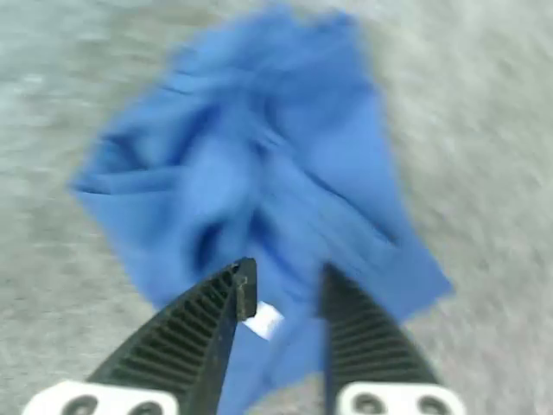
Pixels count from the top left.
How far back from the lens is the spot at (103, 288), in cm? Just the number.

21.2

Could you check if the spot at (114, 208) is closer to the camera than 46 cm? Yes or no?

Yes

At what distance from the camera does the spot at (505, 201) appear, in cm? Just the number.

20.6

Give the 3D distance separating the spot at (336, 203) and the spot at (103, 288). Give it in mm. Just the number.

134

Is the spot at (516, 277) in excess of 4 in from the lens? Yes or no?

Yes

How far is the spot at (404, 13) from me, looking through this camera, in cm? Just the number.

17.2

